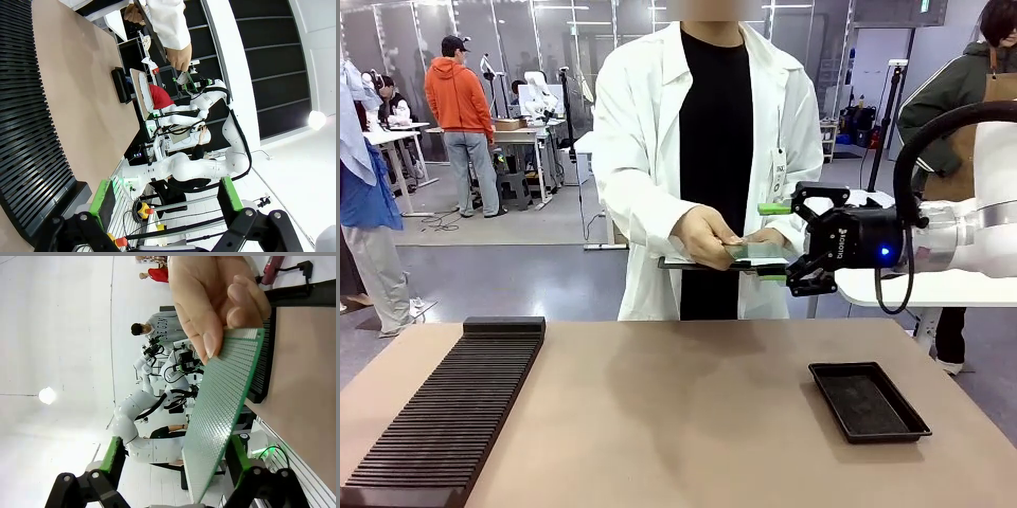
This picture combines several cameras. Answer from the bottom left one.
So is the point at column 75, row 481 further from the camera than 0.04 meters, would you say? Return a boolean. true
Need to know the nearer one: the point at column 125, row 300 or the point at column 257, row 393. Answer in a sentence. Between the point at column 125, row 300 and the point at column 257, row 393, the one closer to the camera is the point at column 257, row 393.
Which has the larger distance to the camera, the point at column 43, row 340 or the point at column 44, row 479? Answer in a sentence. Between the point at column 44, row 479 and the point at column 43, row 340, the one that lies farther from the camera is the point at column 43, row 340.
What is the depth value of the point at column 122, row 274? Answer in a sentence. Measured from the camera, the point at column 122, row 274 is 4.41 meters away.
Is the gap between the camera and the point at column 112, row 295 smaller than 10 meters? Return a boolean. true
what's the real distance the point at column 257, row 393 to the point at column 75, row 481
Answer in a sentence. As the crow flies, the point at column 257, row 393 to the point at column 75, row 481 is 0.63 meters.
